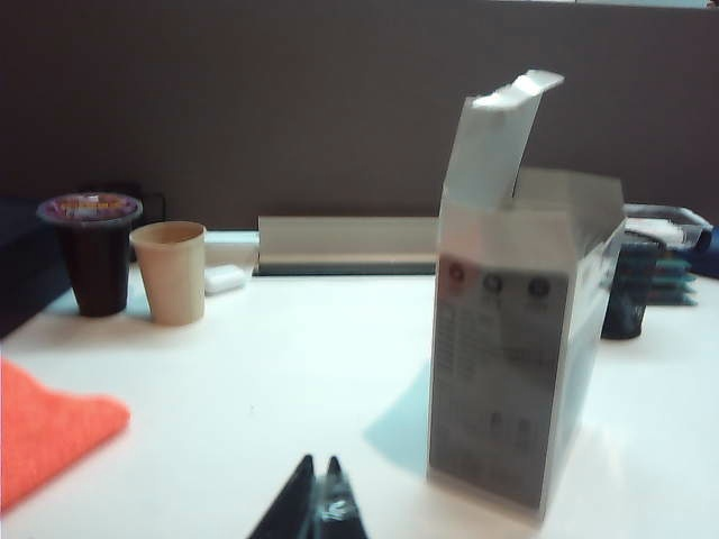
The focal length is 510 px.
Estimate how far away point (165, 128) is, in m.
0.704
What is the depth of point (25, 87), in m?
0.669
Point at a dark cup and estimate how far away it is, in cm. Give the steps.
Pixel: (96, 253)
Opposite edges: (89, 192), (89, 317)
Size in the image = 317 - 192 = 125 px
Real size ≈ 13.4 cm
Depth = focal length * real size / size in the image = 510 * 13.4 / 125 = 54.7 cm
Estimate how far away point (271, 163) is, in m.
0.733
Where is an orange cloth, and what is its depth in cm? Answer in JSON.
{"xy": [45, 427], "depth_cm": 37.2}
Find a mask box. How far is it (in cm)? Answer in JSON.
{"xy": [522, 338], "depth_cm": 27.6}
